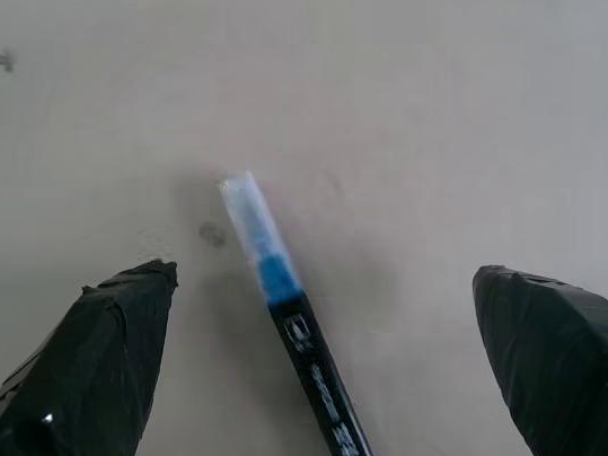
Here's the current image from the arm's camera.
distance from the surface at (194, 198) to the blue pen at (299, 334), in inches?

2 inches

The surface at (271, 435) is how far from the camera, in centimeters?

11 centimeters

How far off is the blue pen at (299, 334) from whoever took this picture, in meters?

0.11 meters

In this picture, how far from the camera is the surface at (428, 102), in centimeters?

13 centimeters

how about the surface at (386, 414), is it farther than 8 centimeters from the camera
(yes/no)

yes

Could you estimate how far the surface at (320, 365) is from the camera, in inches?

4 inches

